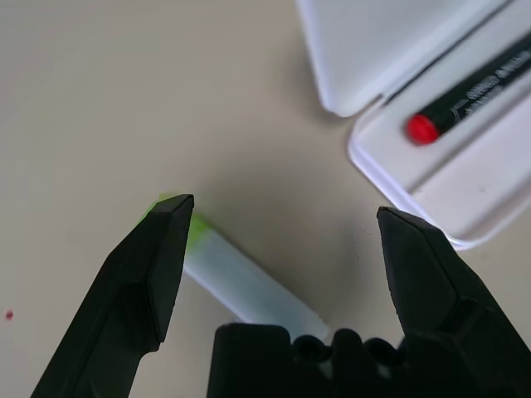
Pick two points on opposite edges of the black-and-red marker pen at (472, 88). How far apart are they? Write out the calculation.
Physical span ≈ 1.6 cm
Endpoints: (466, 79), (484, 104)
Span in pixels = √((484 - 466)² + (104 - 79)²) = 31 px
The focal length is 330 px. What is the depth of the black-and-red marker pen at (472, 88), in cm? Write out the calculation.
Distance = focal length × physical span / span in pixels = 330 × 1.6 / 31 = 17.0 cm
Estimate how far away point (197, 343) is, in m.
0.165
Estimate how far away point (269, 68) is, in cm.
19.7
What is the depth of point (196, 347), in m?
0.165
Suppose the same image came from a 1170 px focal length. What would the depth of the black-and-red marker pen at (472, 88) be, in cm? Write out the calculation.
Distance = focal length × physical span / span in pixels = 1170 × 1.6 / 31 = 60.4 cm
